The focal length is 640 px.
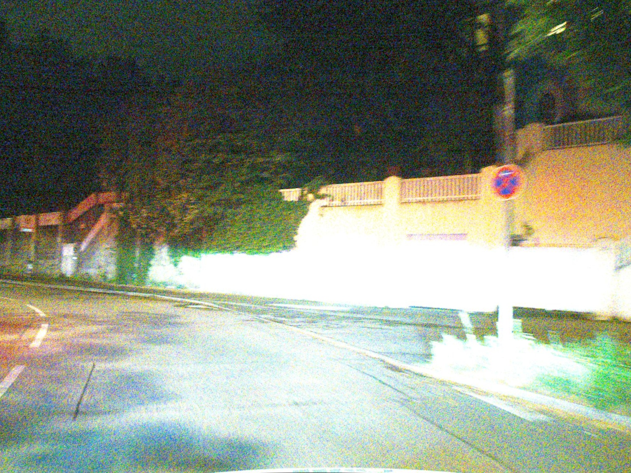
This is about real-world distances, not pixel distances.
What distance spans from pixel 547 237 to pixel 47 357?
46.7 feet

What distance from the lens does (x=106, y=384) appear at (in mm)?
7018

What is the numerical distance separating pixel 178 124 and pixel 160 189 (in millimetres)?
2904

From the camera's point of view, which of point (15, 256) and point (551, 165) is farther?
point (15, 256)

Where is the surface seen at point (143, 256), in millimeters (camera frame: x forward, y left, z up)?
(28192, 7616, -853)

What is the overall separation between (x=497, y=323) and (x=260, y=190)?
11300 millimetres

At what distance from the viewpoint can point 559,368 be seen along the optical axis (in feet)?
21.3

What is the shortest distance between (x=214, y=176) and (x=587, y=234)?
1305 centimetres

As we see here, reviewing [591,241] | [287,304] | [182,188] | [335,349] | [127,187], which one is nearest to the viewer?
[335,349]

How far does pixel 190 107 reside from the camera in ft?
79.5

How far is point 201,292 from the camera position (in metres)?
25.3

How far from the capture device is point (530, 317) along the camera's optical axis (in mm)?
16342

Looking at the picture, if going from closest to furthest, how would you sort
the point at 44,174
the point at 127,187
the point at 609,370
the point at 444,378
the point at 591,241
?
1. the point at 609,370
2. the point at 444,378
3. the point at 591,241
4. the point at 127,187
5. the point at 44,174

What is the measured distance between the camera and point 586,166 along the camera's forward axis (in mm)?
17752

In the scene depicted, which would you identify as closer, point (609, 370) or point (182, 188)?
point (609, 370)

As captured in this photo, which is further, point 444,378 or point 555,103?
point 555,103

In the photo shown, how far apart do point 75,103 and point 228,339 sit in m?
31.4

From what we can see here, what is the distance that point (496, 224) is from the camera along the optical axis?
1715 cm

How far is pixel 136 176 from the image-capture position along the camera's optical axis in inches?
1121

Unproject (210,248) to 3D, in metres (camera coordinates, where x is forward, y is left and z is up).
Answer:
(24.45, 4.04, -0.45)

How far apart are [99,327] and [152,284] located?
51.8 feet

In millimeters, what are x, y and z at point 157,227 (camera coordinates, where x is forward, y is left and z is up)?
(26121, 6498, 362)

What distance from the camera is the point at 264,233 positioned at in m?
22.7
